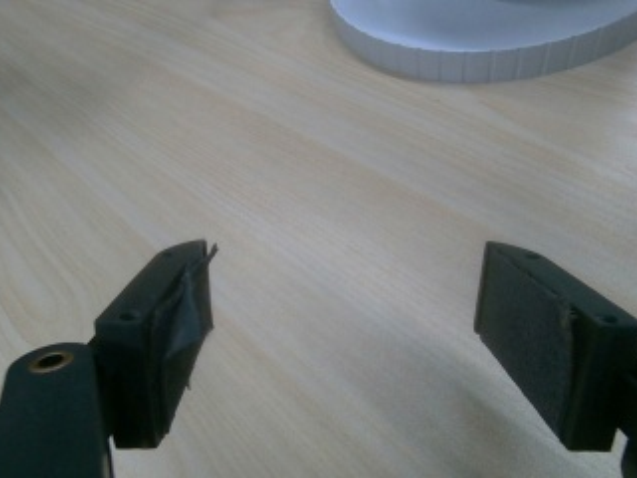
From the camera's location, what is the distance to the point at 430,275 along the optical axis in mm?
150

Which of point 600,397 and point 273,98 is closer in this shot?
point 600,397

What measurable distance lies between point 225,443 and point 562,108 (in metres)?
0.175

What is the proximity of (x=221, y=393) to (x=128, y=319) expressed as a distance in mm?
91

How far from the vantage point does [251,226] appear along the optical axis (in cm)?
17.9

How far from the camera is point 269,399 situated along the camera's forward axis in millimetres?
140

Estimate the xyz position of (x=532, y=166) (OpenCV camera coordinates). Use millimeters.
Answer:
(79, -27, 163)

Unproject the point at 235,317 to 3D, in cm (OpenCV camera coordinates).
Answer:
(-3.1, 2.9, 15.8)

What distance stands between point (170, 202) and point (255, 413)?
0.346 feet

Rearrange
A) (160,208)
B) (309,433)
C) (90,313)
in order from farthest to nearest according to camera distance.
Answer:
1. (160,208)
2. (90,313)
3. (309,433)

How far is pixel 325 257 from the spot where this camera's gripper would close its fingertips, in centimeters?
5.1

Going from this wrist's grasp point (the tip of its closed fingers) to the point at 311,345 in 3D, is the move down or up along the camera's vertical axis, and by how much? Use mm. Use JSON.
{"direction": "down", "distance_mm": 30}

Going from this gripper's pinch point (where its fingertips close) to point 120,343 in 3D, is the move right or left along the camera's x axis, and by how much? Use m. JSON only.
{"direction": "left", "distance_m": 0.034}

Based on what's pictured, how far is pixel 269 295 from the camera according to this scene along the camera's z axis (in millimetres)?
160

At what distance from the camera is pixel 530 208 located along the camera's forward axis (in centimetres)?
15.4

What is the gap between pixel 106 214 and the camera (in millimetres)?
203

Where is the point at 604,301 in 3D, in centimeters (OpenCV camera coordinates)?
(4.8, 1.1, 7.4)

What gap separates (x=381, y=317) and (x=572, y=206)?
76 mm

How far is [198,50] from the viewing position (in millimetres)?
257

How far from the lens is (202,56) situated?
0.253m

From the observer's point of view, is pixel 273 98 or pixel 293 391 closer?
pixel 293 391

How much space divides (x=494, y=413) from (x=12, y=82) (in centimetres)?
35.2

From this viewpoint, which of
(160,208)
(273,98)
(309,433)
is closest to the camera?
(309,433)

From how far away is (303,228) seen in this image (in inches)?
6.78

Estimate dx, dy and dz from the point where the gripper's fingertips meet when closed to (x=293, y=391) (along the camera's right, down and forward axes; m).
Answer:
(-0.013, 0.043, 0.027)

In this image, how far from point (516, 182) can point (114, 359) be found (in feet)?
0.484

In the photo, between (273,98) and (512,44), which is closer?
(512,44)
